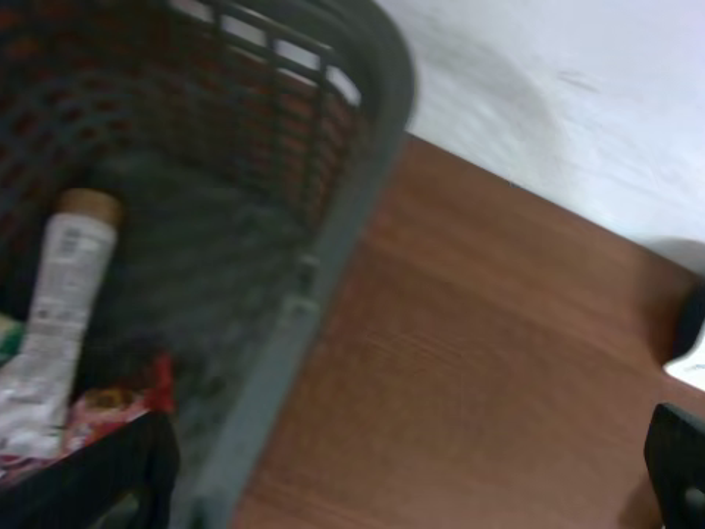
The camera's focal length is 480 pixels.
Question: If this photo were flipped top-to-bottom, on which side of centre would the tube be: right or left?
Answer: left

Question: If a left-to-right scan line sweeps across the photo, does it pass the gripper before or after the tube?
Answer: after

